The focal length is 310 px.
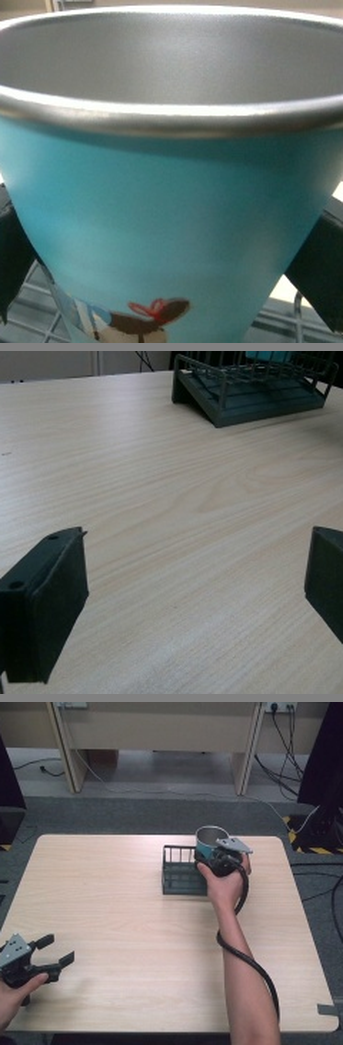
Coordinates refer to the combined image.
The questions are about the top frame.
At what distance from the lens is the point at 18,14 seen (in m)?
1.427

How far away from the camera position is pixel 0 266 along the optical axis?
0.066m

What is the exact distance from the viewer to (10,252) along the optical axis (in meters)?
0.071

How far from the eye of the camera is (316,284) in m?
0.081

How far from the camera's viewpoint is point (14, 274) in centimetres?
7.3

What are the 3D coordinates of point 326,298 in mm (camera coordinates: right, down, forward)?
(35, 29, 78)

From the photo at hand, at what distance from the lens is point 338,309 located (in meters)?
0.076

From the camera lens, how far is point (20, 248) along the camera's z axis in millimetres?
76

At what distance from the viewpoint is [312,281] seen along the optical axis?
82 millimetres

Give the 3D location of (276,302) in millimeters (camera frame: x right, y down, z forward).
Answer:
(52, 66, 166)

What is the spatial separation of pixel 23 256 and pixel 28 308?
0.356ft
